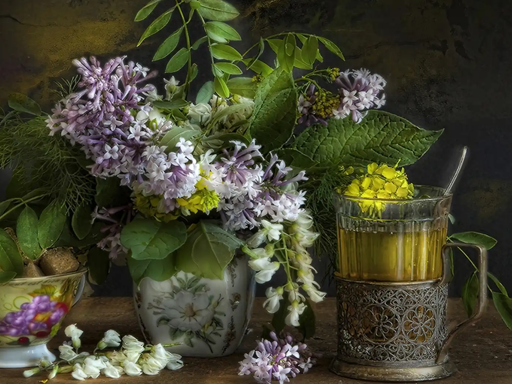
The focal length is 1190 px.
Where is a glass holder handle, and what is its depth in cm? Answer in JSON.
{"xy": [479, 294], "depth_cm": 78.0}
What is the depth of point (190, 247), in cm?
82.3
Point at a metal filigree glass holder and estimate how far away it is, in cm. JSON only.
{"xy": [397, 290], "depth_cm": 79.5}
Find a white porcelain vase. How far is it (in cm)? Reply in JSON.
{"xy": [198, 310], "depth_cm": 85.2}
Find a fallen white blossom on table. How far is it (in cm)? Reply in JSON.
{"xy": [108, 358], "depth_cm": 83.8}
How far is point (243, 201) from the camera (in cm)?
81.8
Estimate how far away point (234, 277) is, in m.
0.854
